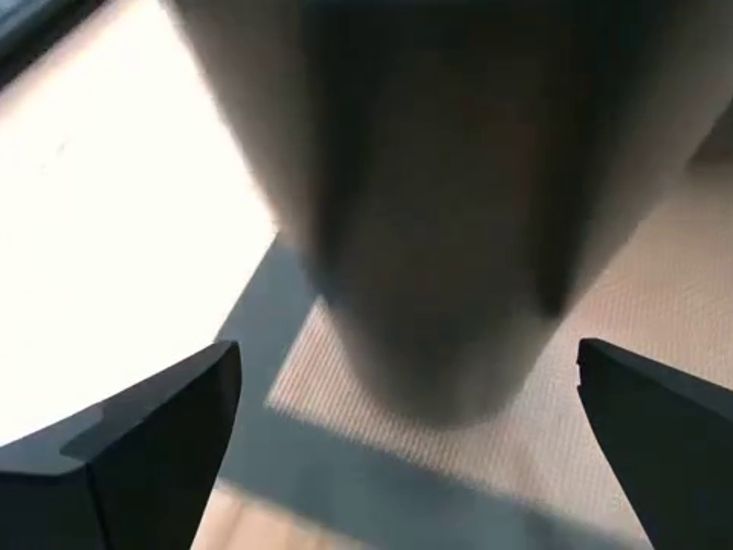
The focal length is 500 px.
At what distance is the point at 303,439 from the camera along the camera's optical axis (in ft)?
0.472

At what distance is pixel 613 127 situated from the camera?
4.9 cm

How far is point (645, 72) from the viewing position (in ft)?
0.144

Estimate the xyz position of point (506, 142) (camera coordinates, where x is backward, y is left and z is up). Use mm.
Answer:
(-49, -14, 13)

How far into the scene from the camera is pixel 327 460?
0.140 m

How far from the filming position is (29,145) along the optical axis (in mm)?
229

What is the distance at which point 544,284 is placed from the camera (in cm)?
7.8

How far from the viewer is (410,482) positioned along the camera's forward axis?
13.5 cm

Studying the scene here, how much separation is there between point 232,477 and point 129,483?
81 millimetres

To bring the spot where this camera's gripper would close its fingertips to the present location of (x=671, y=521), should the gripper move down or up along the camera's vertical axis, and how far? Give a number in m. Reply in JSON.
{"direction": "down", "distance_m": 0.019}

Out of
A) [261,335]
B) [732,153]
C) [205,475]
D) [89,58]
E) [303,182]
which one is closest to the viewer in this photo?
[303,182]

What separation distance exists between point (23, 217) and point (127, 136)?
0.183 ft

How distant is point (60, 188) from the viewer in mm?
211

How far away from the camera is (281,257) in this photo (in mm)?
181

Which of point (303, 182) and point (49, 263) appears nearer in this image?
point (303, 182)

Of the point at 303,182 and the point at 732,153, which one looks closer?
the point at 303,182

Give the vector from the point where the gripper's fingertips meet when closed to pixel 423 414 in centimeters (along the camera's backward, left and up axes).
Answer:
(-2.6, -0.5, -1.8)

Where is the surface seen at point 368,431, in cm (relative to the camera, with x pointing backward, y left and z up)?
(-14.4, -0.1, -4.6)

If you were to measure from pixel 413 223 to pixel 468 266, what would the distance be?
1.2 centimetres

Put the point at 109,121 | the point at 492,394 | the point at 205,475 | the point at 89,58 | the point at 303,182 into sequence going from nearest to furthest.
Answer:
the point at 303,182, the point at 205,475, the point at 492,394, the point at 109,121, the point at 89,58

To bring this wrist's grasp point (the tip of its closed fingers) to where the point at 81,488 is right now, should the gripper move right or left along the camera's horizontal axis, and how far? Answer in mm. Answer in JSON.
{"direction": "left", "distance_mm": 43}

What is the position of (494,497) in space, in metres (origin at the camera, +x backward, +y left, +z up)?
(-0.131, -0.034, -0.060)

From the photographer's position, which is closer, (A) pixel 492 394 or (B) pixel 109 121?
(A) pixel 492 394

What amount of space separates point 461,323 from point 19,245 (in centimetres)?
19.1

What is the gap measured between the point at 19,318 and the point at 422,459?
0.491 ft

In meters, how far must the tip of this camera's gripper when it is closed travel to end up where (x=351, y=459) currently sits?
0.046

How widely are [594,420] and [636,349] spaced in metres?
0.063
